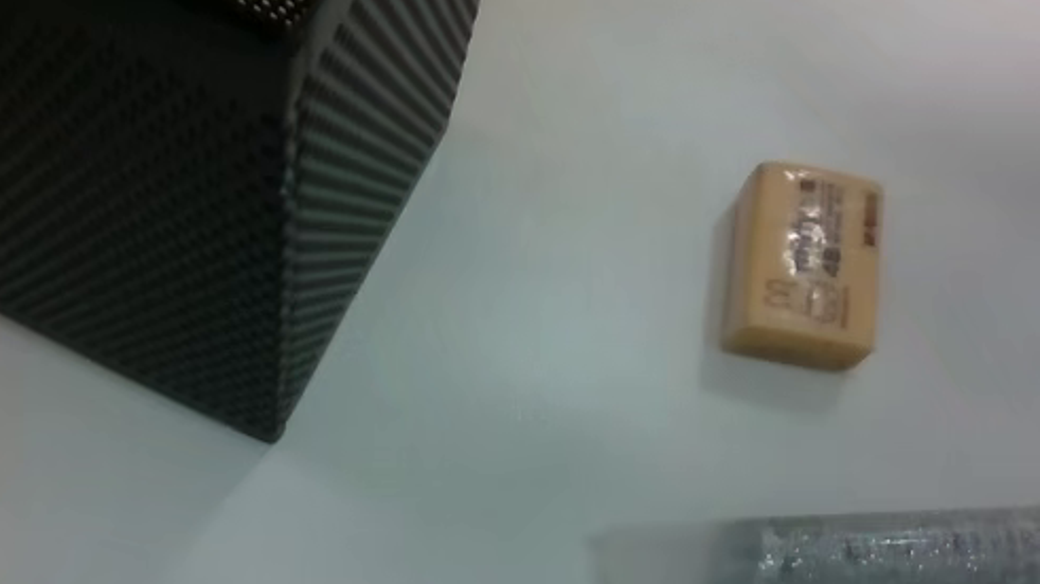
Based on the photo, the length of the tan eraser is estimated at 3.3 cm.
The camera depth at the tan eraser is 22.0 cm.
